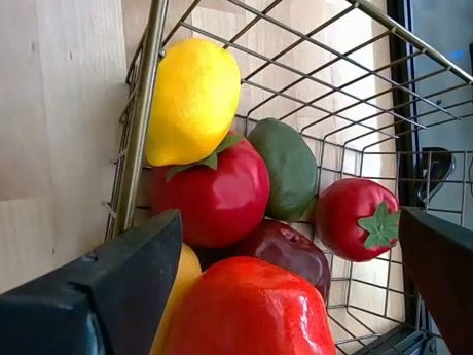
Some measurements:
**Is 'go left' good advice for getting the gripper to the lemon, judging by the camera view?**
Yes.

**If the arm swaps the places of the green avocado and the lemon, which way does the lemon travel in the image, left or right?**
Right.

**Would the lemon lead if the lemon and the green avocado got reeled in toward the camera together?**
Yes.

